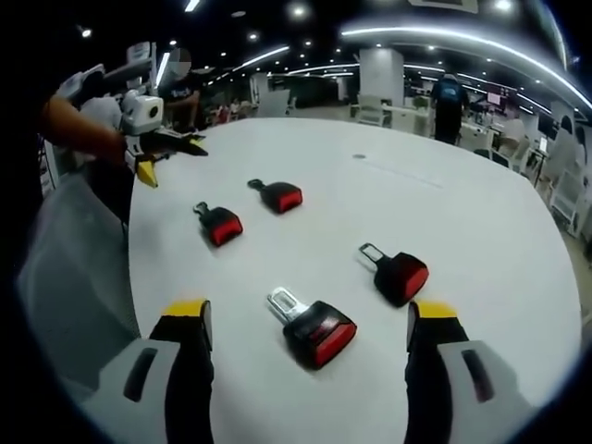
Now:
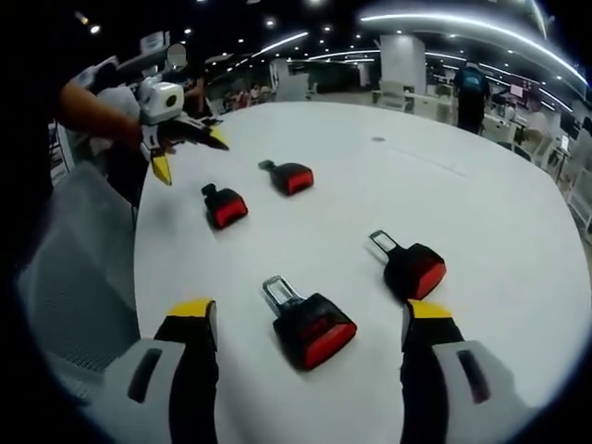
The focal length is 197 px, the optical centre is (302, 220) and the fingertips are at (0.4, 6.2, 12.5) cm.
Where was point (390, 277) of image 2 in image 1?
[380, 284]
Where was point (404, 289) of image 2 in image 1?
[393, 293]
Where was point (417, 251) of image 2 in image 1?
[402, 259]
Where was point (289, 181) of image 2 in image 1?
[280, 200]
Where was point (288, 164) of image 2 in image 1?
[277, 183]
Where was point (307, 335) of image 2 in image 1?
[315, 337]
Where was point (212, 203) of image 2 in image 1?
[207, 221]
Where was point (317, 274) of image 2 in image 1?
[315, 284]
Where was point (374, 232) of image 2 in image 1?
[362, 245]
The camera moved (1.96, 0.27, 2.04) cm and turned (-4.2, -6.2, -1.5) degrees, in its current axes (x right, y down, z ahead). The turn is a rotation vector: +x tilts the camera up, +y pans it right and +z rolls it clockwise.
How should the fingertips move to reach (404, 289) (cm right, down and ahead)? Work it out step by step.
Match in image 1: (393, 293)
Lens distortion: too large to triangulate
Depth by eye ≈ 14.7 cm
Right of the camera ≈ 8.9 cm
Down from the camera ≈ 6.0 cm
Offset = (right, down, depth) - fingertips = (8.9, 6.0, 14.7) - (0.4, 6.2, 12.5) = (8.5, -0.2, 2.2) cm
Between the fingers? no
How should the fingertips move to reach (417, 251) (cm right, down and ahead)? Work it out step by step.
Match in image 1: (402, 259)
Lens distortion: too large to triangulate
Depth by eye ≈ 16.0 cm
Right of the camera ≈ 10.8 cm
Down from the camera ≈ 2.9 cm
Offset = (right, down, depth) - fingertips = (10.8, 2.9, 16.0) - (0.4, 6.2, 12.5) = (10.4, -3.3, 3.5) cm
Between the fingers? no
